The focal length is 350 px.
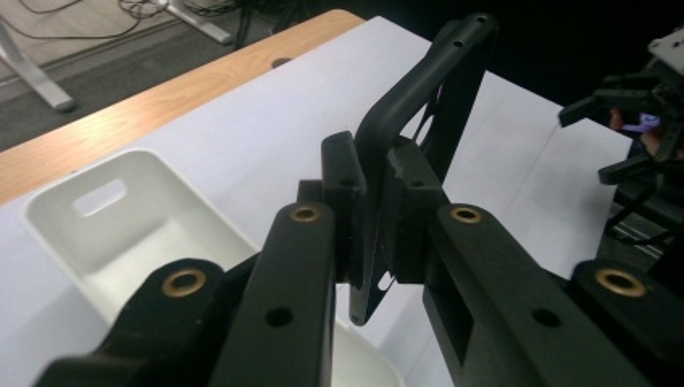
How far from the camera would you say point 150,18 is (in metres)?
1.82

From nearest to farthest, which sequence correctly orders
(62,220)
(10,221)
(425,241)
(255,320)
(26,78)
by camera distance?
1. (255,320)
2. (425,241)
3. (62,220)
4. (10,221)
5. (26,78)

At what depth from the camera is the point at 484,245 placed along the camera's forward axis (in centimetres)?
6.9

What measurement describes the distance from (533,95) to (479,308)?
0.66 meters

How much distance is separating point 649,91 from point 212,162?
0.48 meters

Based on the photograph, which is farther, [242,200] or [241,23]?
[241,23]

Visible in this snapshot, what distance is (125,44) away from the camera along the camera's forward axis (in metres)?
1.65

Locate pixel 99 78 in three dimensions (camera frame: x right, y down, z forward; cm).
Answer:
(-103.2, -49.2, 147.6)

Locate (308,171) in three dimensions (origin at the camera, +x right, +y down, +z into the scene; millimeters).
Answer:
(-40, -27, 424)

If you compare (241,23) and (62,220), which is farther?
(241,23)

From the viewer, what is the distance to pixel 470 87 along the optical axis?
0.15m

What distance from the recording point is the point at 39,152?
40.9 cm

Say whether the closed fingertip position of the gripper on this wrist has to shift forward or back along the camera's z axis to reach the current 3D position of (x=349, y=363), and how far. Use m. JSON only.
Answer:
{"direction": "forward", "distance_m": 0.140}

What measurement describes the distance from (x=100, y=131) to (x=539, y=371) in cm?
52.9

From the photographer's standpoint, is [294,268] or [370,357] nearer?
[294,268]

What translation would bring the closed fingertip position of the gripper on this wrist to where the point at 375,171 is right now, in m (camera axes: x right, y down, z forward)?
(0.006, -0.002, 0.001)

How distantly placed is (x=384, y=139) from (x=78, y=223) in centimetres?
28.9

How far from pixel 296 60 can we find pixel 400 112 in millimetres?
508

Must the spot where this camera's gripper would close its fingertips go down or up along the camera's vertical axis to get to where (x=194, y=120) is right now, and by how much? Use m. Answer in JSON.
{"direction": "up", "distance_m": 0.091}

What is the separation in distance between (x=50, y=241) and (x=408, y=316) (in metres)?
0.29

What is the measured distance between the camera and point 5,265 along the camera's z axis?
0.996ft

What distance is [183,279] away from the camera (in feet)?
0.21

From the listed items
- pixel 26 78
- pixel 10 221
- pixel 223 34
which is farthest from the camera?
pixel 223 34

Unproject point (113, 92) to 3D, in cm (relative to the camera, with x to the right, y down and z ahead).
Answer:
(-94.2, -41.8, 143.3)

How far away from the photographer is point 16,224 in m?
0.33

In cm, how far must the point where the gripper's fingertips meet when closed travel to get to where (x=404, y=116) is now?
2.4

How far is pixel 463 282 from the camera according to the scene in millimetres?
66
